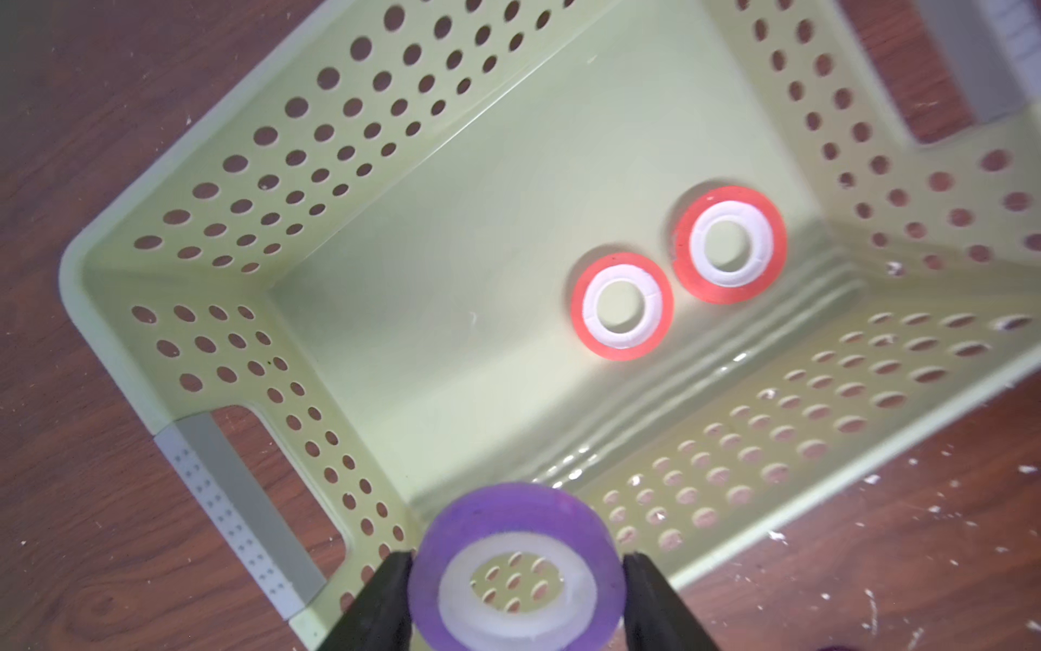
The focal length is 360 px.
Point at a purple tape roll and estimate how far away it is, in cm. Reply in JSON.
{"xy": [507, 518], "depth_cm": 8.1}
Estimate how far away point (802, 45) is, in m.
0.161
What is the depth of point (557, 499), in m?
0.083
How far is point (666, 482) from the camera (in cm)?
16.4
